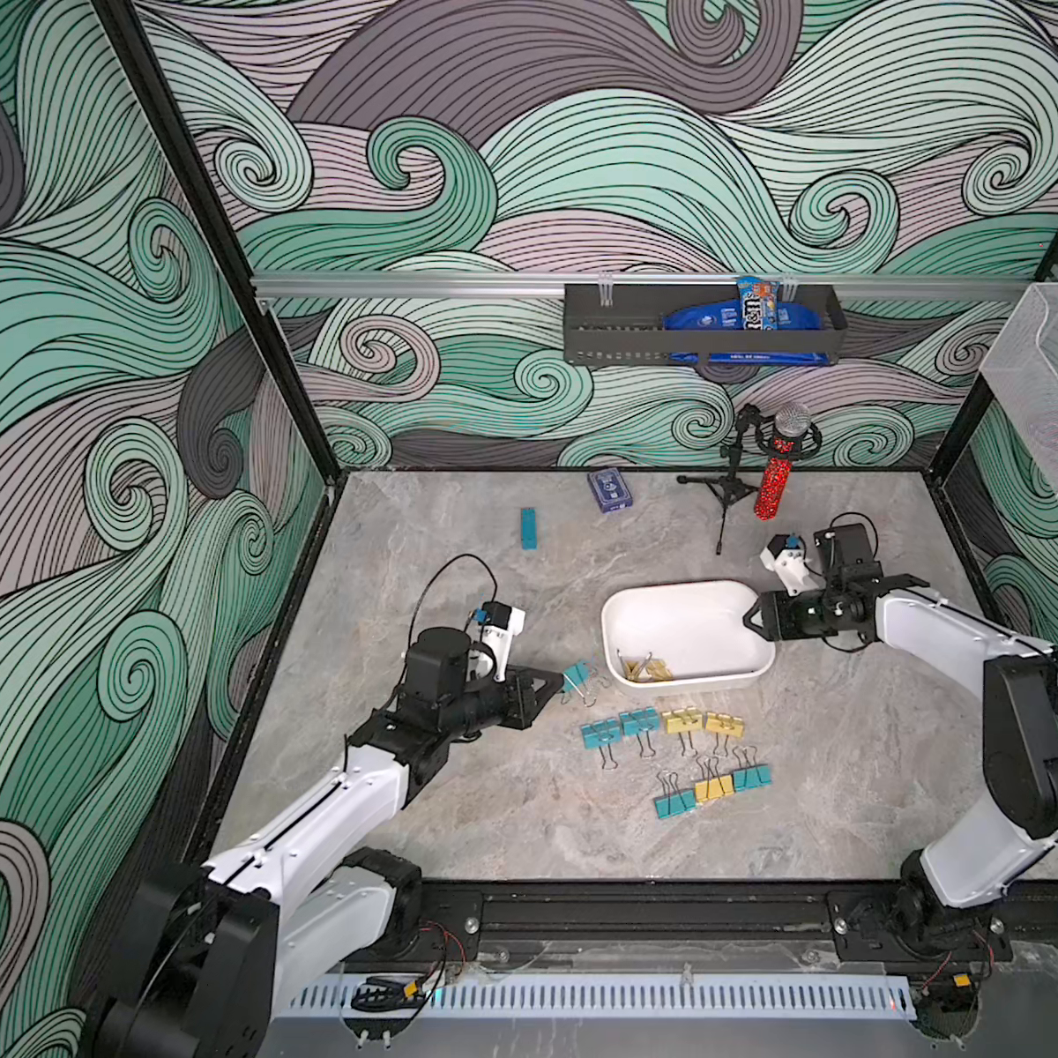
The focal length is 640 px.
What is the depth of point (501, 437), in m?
1.24
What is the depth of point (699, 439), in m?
1.24
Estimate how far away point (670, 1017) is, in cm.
69.4
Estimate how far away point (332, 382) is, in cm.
113.4
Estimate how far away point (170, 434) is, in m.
0.83
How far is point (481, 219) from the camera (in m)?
0.92
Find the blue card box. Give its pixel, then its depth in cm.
(612, 492), 118.0 cm
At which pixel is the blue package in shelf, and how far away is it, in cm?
(726, 314), 93.8 cm
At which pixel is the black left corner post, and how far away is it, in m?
(118, 16), 0.713 m
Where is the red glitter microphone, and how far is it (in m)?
(794, 419), 0.922 m
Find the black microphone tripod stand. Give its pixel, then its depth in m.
(748, 431), 1.025 m
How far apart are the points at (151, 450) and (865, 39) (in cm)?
99.7
